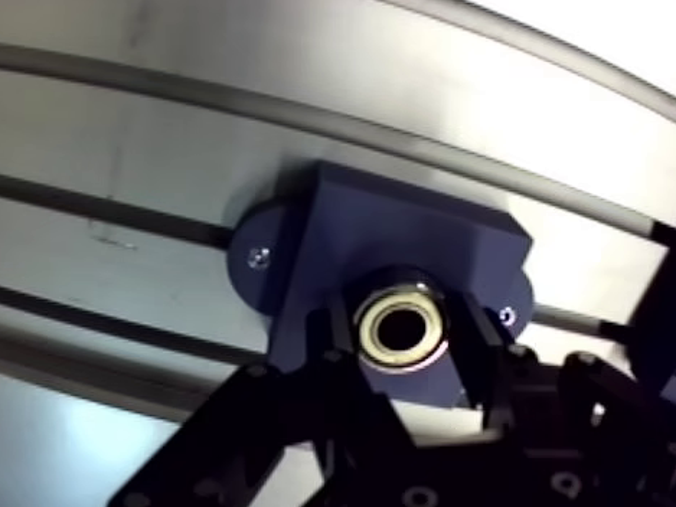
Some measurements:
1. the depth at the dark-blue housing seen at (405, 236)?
That's 17.5 cm.
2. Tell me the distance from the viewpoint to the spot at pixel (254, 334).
Looks like 21.6 cm.
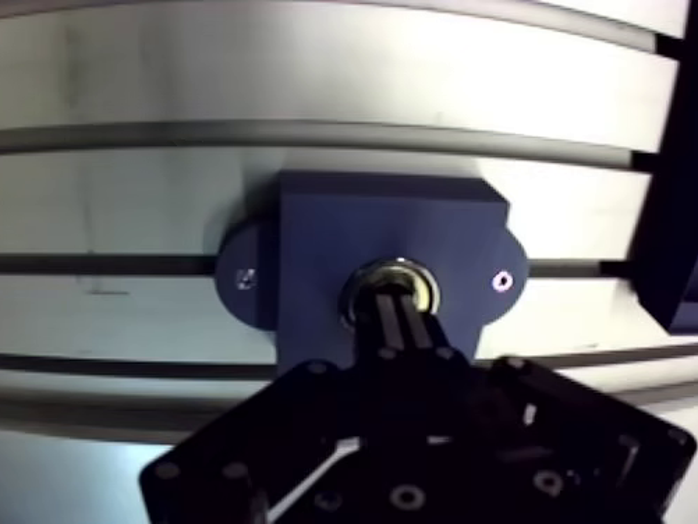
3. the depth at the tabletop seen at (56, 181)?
That's 16.8 cm.
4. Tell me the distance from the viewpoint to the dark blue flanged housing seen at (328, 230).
Looks like 16.6 cm.
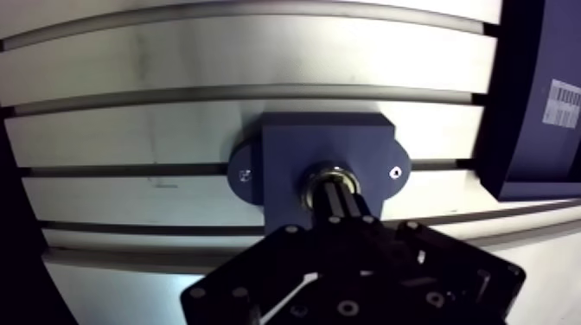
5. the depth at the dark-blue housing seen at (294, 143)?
That's 17.9 cm.
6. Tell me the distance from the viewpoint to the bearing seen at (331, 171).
Looks like 18.0 cm.
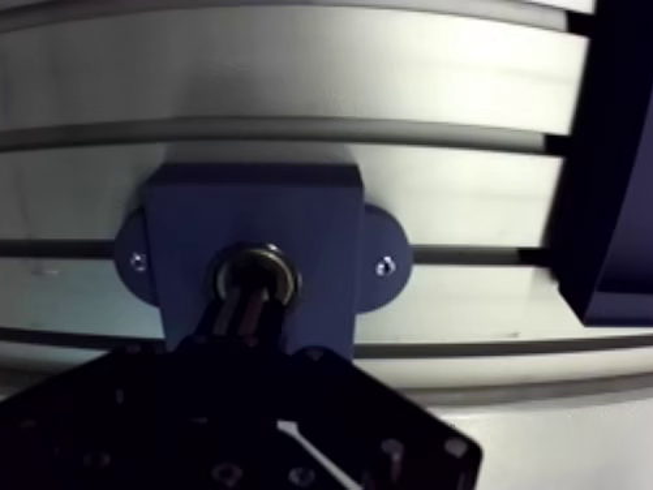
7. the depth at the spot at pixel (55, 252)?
That's 20.0 cm.
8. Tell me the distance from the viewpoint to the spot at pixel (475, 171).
Looks like 18.5 cm.
